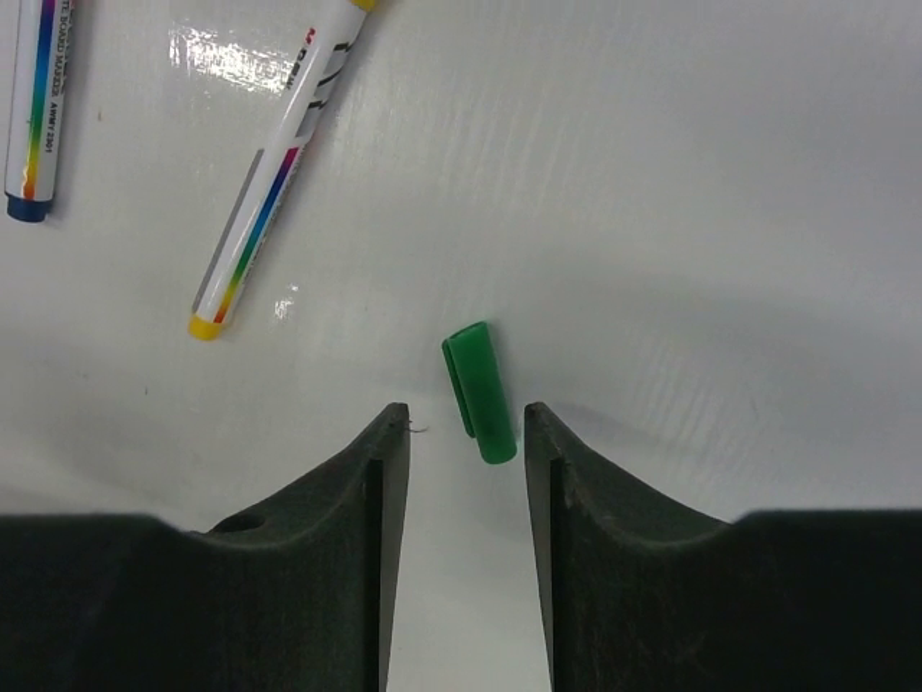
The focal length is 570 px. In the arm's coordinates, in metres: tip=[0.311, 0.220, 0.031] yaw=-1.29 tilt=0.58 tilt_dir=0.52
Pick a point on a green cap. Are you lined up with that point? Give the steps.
Green cap: at (468, 352)
Going straight down, the gripper lands at: (472, 397)
Offset right in the picture ≈ -0.001 m
Offset up in the picture ≈ 0.014 m
Picture right, in the arm's axes = (cos(yaw), sin(yaw)) = (cos(-1.29), sin(-1.29)) = (0.277, -0.961)
Picture up, in the arm's axes = (-sin(yaw), cos(yaw)) = (0.961, 0.277)
Move = offset right · picture right + offset up · picture up = -0.001 · (0.277, -0.961) + 0.014 · (0.961, 0.277) = (0.013, 0.005) m
Goal = tip + move = (0.311, 0.220) + (0.013, 0.005) = (0.324, 0.225) m
Length of the move = √(0.013² + 0.005²) = 0.014 m
Lined up (within 0.02 m)? 0.014 < 0.02, so yes
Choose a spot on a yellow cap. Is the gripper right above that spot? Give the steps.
Yellow cap: at (203, 330)
Going straight down, the gripper lands at: (472, 397)
Offset right in the picture ≈ -0.079 m
Offset up in the picture ≈ 0.016 m
Picture right, in the arm's axes = (cos(yaw), sin(yaw)) = (cos(-1.29), sin(-1.29)) = (0.277, -0.961)
Picture up, in the arm's axes = (-sin(yaw), cos(yaw)) = (0.961, 0.277)
Move = offset right · picture right + offset up · picture up = -0.079 · (0.277, -0.961) + 0.016 · (0.961, 0.277) = (-0.007, 0.080) m
Goal = tip + move = (0.311, 0.220) + (-0.007, 0.080) = (0.304, 0.300) m
Length of the move = √((-0.007)² + 0.080²) = 0.080 m
Lined up (within 0.02 m)? 0.080 ≥ 0.02, so no
